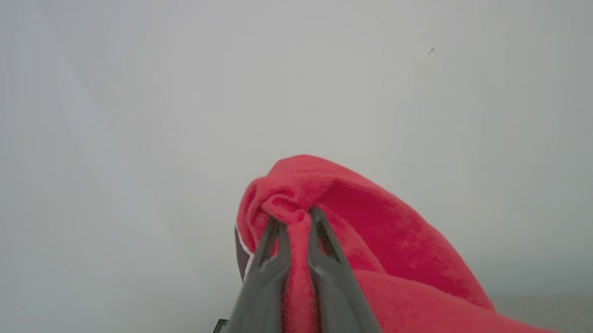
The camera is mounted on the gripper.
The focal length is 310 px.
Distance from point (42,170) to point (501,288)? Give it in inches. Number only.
30.5
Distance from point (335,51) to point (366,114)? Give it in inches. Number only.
3.9
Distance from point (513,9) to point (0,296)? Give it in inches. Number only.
29.3
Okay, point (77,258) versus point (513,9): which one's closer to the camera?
point (513,9)
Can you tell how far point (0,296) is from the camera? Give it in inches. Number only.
16.0
